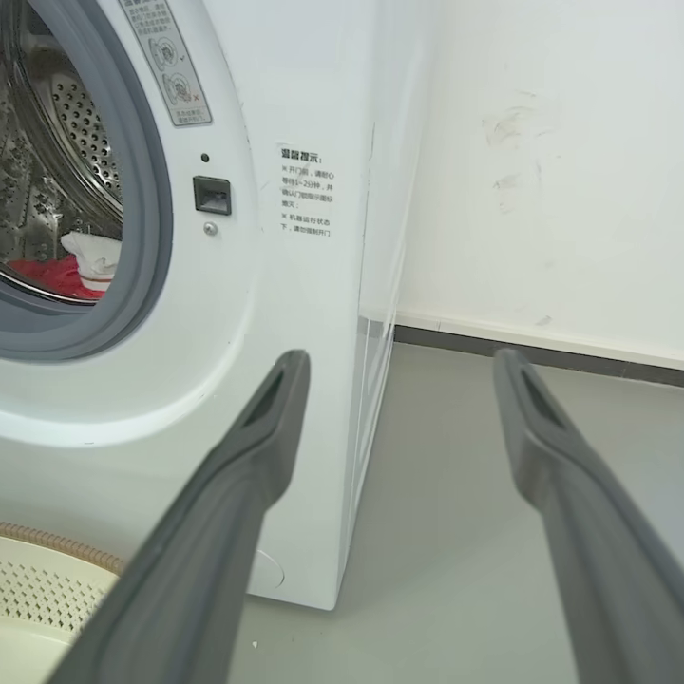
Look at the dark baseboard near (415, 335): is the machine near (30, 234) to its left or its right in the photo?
left
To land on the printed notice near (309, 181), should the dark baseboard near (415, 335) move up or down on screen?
up
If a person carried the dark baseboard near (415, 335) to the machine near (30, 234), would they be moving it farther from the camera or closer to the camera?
closer
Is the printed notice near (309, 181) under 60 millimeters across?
yes
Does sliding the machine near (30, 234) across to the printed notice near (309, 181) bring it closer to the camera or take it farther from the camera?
closer
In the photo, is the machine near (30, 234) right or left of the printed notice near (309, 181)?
left
